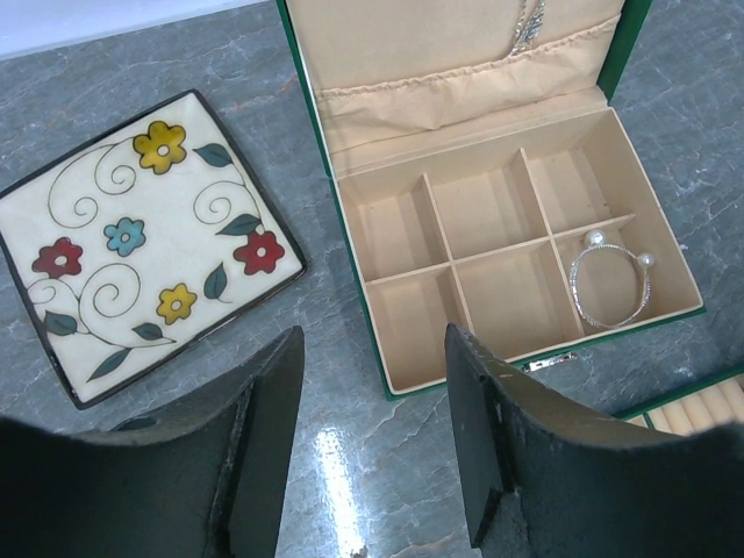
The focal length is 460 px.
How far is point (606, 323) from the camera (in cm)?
36.0
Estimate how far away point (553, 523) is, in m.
0.06
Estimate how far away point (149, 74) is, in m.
0.45
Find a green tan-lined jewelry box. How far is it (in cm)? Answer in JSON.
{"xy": [477, 159], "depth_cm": 37.3}
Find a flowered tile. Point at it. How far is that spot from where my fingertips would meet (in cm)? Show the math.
Where the fingertips would meet: pixel (373, 337), depth ≈ 14.9 cm
Flowered tile: pixel (148, 235), depth ≈ 39.1 cm
Forward = object depth − fingertip depth = 39.1 − 14.9 = 24.2 cm
Right of the fingertips ≈ -19.7 cm
Down from the fingertips ≈ -5.7 cm
Total distance = √(forward² + right² + down²) = √(24.2² + (-19.7)² + (-5.7)²) = 31.7 cm
